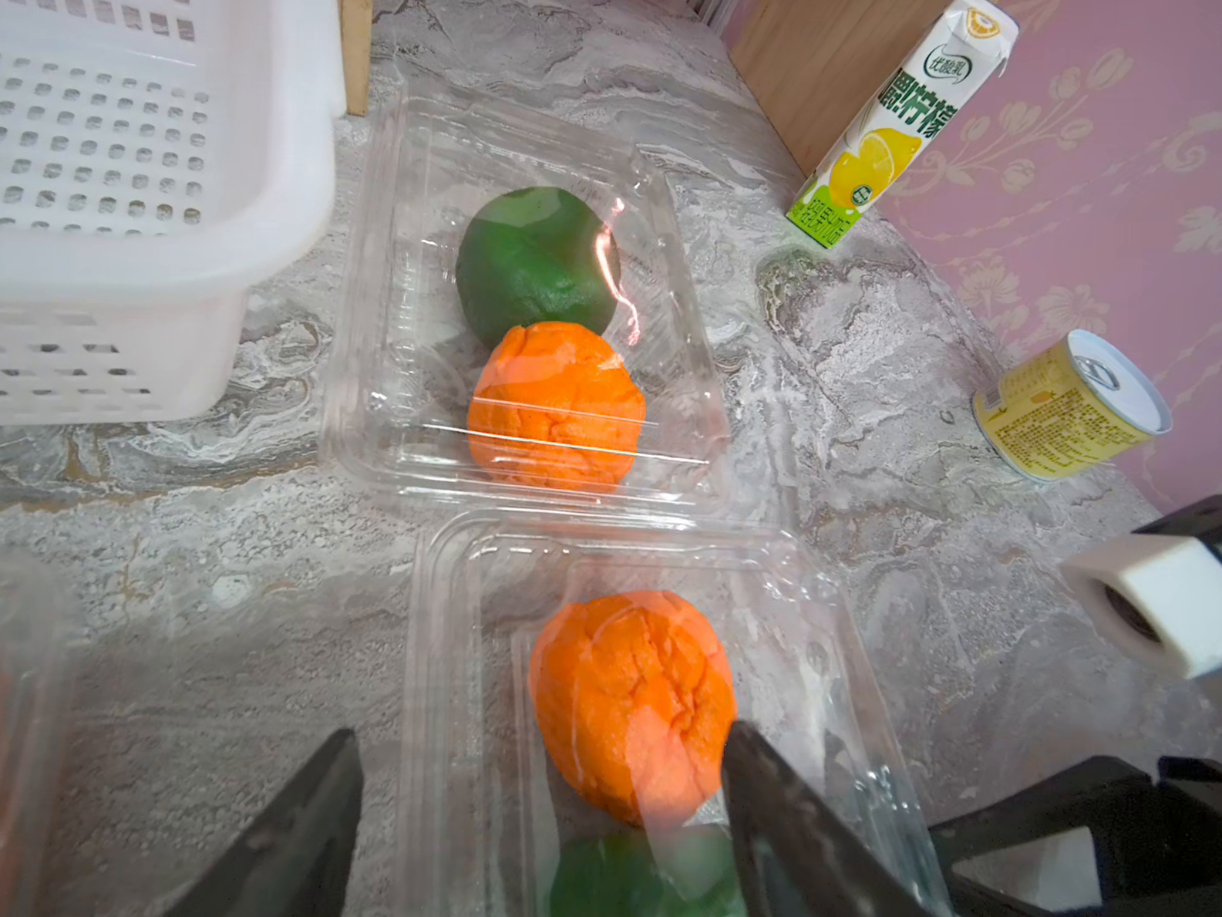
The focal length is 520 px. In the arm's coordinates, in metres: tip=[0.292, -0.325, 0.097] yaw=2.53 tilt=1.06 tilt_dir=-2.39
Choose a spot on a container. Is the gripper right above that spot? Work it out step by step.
Container: at (496, 820)
Going straight down, the gripper lands at: (450, 769)
Offset right in the picture ≈ 0.016 m
Offset up in the picture ≈ -0.013 m
Picture right, in the arm's axes = (cos(yaw), sin(yaw)) = (cos(2.53), sin(2.53)) = (-0.819, 0.574)
Picture up, in the arm's axes = (-sin(yaw), cos(yaw)) = (-0.574, -0.819)
Move = offset right * picture right + offset up * picture up = 0.016 * (-0.819, 0.574) + (-0.013) * (-0.574, -0.819) = (-0.006, 0.020) m
Goal = tip + move = (0.292, -0.325) + (-0.006, 0.020) = (0.286, -0.305) m
Length of the move = sqrt((-0.006)^2 + 0.020^2) = 0.021 m
Lined up (within 0.02 m)? 0.021 >= 0.02, so no
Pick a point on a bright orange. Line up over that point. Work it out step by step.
Bright orange: at (630, 669)
Going straight down, the gripper lands at: (450, 769)
Offset right in the picture ≈ 0.041 m
Offset up in the picture ≈ 0.023 m
Picture right, in the arm's axes = (cos(yaw), sin(yaw)) = (cos(2.53), sin(2.53)) = (-0.819, 0.574)
Picture up, in the arm's axes = (-sin(yaw), cos(yaw)) = (-0.574, -0.819)
Move = offset right * picture right + offset up * picture up = 0.041 * (-0.819, 0.574) + 0.023 * (-0.574, -0.819) = (-0.047, 0.005) m
Goal = tip + move = (0.292, -0.325) + (-0.047, 0.005) = (0.245, -0.320) m
Length of the move = sqrt((-0.047)^2 + 0.005^2) = 0.047 m
Lined up to begin with (within 0.02 m)? 0.047 >= 0.02, so no
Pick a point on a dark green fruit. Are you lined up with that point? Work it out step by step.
Dark green fruit: at (527, 268)
Going straight down, the gripper lands at: (450, 769)
Offset right in the picture ≈ 0.005 m
Offset up in the picture ≈ 0.161 m
Picture right, in the arm's axes = (cos(yaw), sin(yaw)) = (cos(2.53), sin(2.53)) = (-0.819, 0.574)
Picture up, in the arm's axes = (-sin(yaw), cos(yaw)) = (-0.574, -0.819)
Move = offset right * picture right + offset up * picture up = 0.005 * (-0.819, 0.574) + 0.161 * (-0.574, -0.819) = (-0.097, -0.129) m
Goal = tip + move = (0.292, -0.325) + (-0.097, -0.129) = (0.195, -0.454) m
Length of the move = sqrt((-0.097)^2 + (-0.129)^2) = 0.161 m
Lined up (within 0.02 m)? 0.161 >= 0.02, so no
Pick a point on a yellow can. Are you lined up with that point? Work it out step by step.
Yellow can: at (1077, 406)
Going straight down, the gripper lands at: (450, 769)
Offset right in the picture ≈ 0.356 m
Offset up in the picture ≈ 0.182 m
Picture right, in the arm's axes = (cos(yaw), sin(yaw)) = (cos(2.53), sin(2.53)) = (-0.819, 0.574)
Picture up, in the arm's axes = (-sin(yaw), cos(yaw)) = (-0.574, -0.819)
Move = offset right * picture right + offset up * picture up = 0.356 * (-0.819, 0.574) + 0.182 * (-0.574, -0.819) = (-0.396, 0.055) m
Goal = tip + move = (0.292, -0.325) + (-0.396, 0.055) = (-0.104, -0.270) m
Length of the move = sqrt((-0.396)^2 + 0.055^2) = 0.400 m
Lined up (within 0.02 m)? 0.400 >= 0.02, so no
